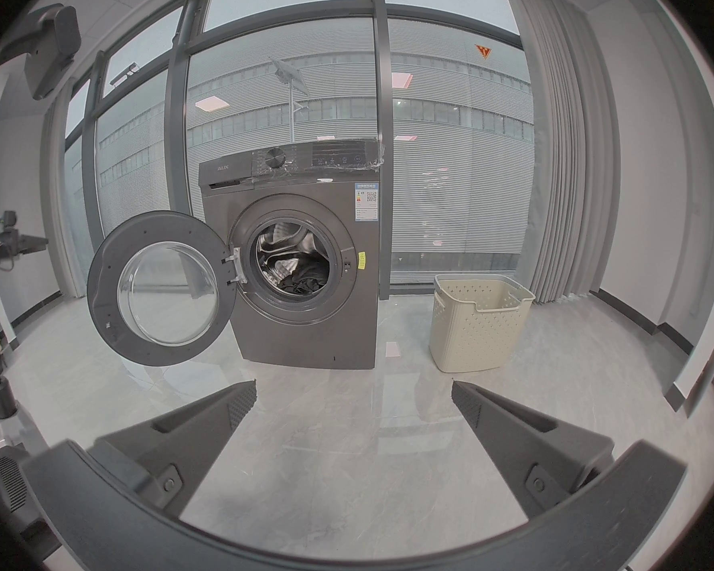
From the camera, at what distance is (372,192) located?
54.8 centimetres

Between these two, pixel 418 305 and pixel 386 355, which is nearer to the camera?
pixel 386 355

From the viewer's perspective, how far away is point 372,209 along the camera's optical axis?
1.863 ft

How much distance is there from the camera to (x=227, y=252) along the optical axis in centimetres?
59.2

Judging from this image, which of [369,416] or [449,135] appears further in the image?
[449,135]

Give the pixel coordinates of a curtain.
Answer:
(561,171)

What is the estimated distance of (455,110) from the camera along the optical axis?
0.973m

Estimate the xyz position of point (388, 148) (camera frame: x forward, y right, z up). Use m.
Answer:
(1.032, 0.182, 0.765)

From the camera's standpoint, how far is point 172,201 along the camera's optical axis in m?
1.098

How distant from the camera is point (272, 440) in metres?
0.537

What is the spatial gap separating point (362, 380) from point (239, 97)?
1.821m

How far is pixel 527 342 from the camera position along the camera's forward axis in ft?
2.986

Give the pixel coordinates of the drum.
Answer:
[294,272]

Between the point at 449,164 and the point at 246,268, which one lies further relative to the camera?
the point at 449,164

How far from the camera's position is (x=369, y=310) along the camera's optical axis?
702 mm

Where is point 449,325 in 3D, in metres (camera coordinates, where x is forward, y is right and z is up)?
(0.708, 0.331, -0.143)

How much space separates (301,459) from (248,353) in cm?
50.0

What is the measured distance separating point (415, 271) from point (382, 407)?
1008mm

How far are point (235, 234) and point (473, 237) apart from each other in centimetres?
143.4
